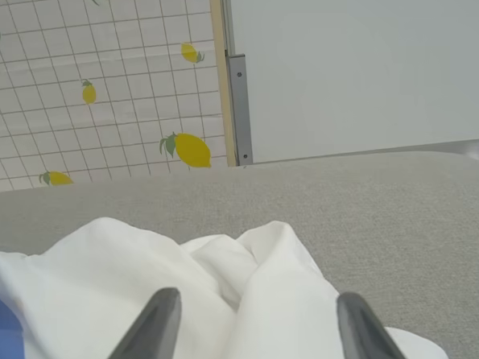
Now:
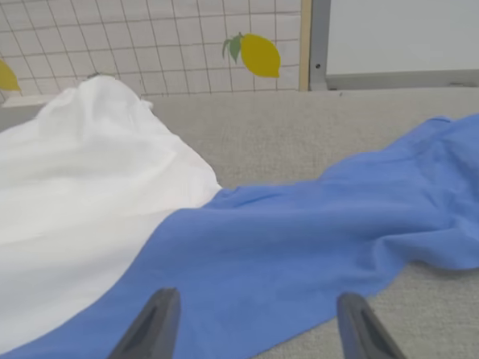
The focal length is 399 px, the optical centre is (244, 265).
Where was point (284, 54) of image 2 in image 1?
[213, 147]
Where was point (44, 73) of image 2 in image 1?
out of view
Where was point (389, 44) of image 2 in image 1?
[302, 135]
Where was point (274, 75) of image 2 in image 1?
[207, 165]
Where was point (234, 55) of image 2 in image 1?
[170, 151]
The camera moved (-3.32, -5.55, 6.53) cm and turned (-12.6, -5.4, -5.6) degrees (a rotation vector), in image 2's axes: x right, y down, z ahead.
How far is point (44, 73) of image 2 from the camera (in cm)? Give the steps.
Same point in image 1: out of view, so can't triangulate
Depth ≈ 86.4 cm
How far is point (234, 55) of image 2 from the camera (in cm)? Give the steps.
Same point in image 1: (170, 151)
Lens distortion: small
With the camera's turn undone = (170, 151) rotated by (12.6, 5.4, 5.6) degrees = (220, 45)
Parallax in x = 220 - 234 = -14 px
Pixels from centre = 220 - 244 = -24 px
Depth = (focal length * move right - pixels from centre * move ahead) / parallax = (399 * (-3.32) - (-24) * 6.53) / (-14) = (-1324.68 - (-156.72)) / (-14) = -1167.96 / (-14) = 83.4 cm
